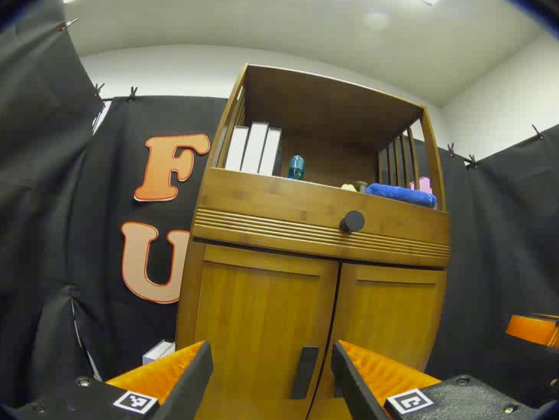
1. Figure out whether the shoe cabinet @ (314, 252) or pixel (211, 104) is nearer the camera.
shoe cabinet @ (314, 252)
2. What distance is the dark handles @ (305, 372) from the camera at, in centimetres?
35.7
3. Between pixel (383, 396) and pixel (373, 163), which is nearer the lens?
pixel (383, 396)
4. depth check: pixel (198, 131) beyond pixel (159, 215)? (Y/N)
Y.
